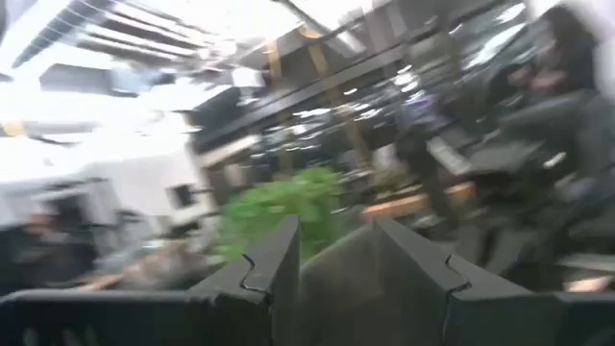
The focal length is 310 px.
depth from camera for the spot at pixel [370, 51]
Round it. about 4.4 meters
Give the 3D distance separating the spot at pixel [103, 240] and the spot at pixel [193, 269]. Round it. about 1.1 meters
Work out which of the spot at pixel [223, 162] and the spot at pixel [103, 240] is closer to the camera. the spot at pixel [103, 240]
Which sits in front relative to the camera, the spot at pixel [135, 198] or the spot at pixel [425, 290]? the spot at pixel [425, 290]
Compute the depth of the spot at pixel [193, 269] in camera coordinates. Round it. about 3.8 meters
